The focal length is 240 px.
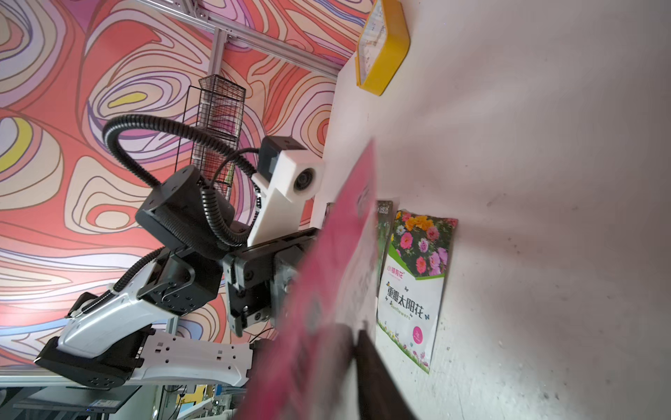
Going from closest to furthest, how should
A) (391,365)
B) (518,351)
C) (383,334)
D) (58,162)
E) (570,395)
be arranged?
(391,365) < (570,395) < (518,351) < (383,334) < (58,162)

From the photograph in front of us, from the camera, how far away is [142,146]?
0.673 meters

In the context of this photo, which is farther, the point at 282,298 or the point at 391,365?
the point at 282,298

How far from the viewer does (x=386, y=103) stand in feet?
1.383

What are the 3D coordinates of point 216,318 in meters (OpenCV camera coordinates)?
(-0.367, 0.344, 0.802)

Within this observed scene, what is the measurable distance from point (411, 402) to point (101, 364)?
47.1 cm

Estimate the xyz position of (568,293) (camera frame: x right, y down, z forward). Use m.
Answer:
(0.154, 0.049, 0.147)

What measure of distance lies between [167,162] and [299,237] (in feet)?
2.164

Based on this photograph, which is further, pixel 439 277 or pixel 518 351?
pixel 439 277

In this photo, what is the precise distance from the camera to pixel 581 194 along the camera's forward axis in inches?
5.90

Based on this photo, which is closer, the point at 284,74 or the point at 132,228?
the point at 132,228

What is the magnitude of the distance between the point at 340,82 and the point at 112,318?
74.2 cm

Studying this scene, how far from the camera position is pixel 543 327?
0.156 m

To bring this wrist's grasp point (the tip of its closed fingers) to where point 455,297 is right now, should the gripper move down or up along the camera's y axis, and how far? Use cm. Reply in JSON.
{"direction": "down", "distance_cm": 2.7}

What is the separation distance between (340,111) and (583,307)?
2.107 feet

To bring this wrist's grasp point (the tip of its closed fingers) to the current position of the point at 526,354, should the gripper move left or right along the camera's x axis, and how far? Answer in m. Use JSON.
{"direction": "right", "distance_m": 0.140}

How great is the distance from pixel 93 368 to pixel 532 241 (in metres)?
0.536

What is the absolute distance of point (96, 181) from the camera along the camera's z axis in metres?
0.653

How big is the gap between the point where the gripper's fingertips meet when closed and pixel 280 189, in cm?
11.5

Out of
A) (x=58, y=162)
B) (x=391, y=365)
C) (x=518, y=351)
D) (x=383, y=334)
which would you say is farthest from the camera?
(x=58, y=162)

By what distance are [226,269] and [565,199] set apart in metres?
0.250

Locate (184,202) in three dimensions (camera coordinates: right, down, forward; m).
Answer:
(-0.128, -0.006, 0.216)

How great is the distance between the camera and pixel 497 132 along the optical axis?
8.31 inches

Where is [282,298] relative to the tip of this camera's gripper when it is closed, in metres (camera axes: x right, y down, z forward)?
(-0.036, 0.018, 0.103)

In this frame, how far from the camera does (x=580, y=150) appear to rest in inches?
6.05

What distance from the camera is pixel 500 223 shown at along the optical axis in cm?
19.5

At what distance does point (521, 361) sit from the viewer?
0.164 meters
